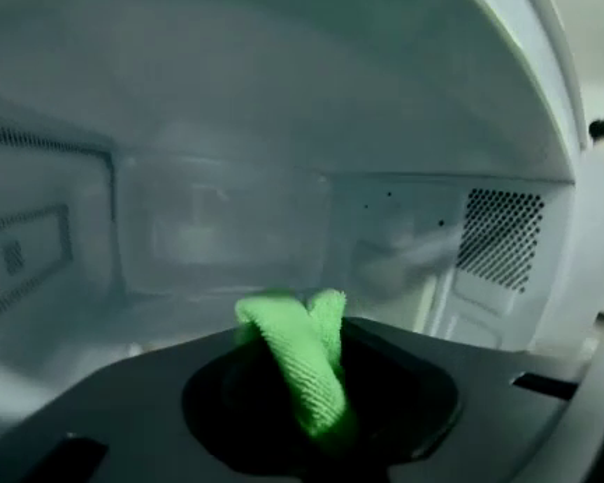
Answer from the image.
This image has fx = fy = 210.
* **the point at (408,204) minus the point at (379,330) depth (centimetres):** 7.6
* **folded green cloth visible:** True
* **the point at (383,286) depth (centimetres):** 20.1
